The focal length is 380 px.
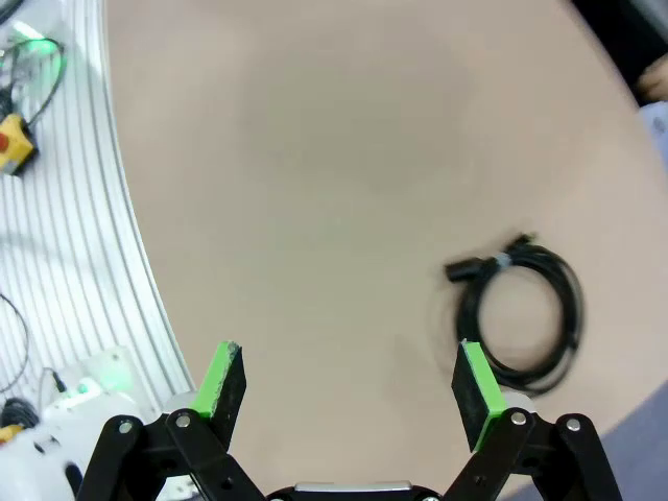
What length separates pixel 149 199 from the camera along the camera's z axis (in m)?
0.337

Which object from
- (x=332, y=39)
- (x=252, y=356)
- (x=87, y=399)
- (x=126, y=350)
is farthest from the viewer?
(x=126, y=350)

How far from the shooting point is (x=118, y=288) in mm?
478

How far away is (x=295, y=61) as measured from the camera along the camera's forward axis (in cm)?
34.9

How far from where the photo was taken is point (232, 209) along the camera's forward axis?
0.335m

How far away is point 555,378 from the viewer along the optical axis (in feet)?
1.040

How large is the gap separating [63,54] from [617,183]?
912 millimetres

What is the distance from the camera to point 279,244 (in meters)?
0.332

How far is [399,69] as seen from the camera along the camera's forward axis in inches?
13.67

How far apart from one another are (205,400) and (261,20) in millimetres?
398

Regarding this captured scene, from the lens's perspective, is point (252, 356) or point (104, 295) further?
point (104, 295)

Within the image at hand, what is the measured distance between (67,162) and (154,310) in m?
0.300

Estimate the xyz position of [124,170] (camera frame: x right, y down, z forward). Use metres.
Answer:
(-0.218, -0.092, 0.340)

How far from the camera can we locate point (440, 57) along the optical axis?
1.144 ft

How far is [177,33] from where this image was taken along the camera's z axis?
35.5 cm

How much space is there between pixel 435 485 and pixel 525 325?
177 millimetres

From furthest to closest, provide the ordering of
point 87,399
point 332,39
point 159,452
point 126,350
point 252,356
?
point 126,350, point 87,399, point 332,39, point 252,356, point 159,452

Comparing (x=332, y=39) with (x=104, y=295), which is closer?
(x=332, y=39)

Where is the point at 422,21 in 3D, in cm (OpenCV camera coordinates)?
(9.5, -26.4, 35.4)

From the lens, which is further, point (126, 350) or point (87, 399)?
point (126, 350)

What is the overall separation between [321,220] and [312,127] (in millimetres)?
91

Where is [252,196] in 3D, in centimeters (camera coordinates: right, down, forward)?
(-7.7, -5.7, 33.6)

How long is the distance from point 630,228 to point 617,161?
0.078 m
